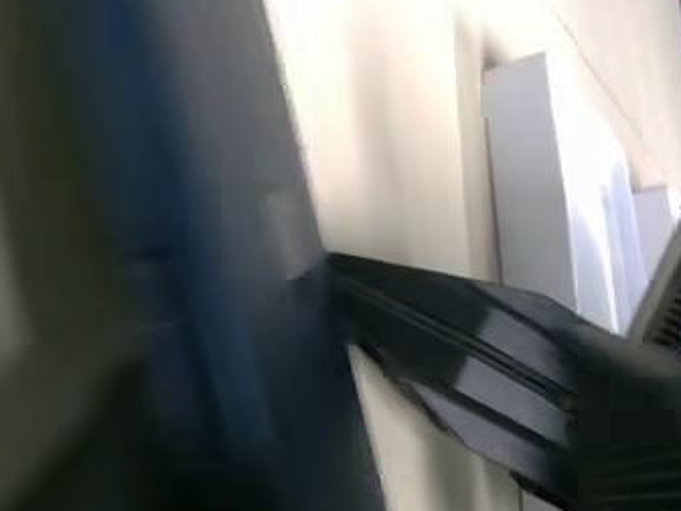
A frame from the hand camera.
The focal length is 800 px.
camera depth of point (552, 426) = 0.148 m
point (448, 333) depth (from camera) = 0.141 m
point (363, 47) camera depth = 0.190 m
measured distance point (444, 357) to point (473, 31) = 0.155 m
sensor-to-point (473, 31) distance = 0.264 m
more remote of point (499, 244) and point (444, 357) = point (499, 244)
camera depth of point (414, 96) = 0.211 m
